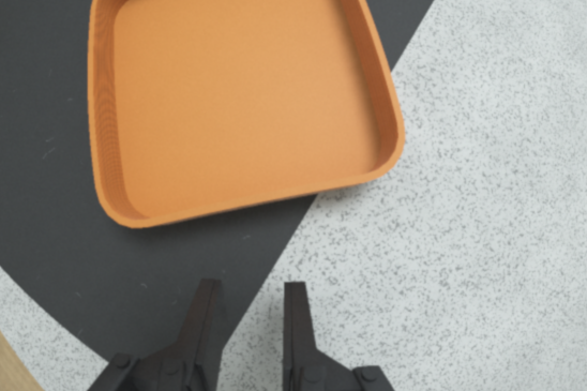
Looking down the gripper's axis, how far ahead of the tips is the tray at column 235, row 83? Report lengths in cm.
About 6.1 cm.
Would you need to slide right to line up with the tray? Return a boolean.
False
How far is the surface at column 9, row 207 from my fingertips? Report lengths in cm.
About 15.9 cm.
Left or right of the gripper: the surface at column 39, row 211?
Left.
How far ahead along the tool axis is the surface at column 39, row 211 from the TCP? Report lengths in cm.
About 3.6 cm.
